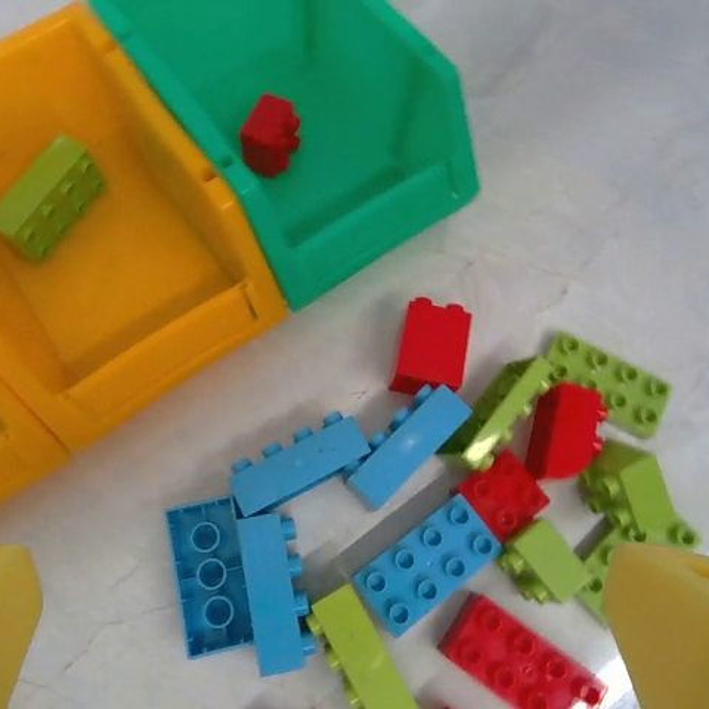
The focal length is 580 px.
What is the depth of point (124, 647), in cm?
26.5
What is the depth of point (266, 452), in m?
0.264
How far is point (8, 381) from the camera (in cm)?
23.4
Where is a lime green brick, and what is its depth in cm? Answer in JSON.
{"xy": [45, 194], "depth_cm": 29.8}
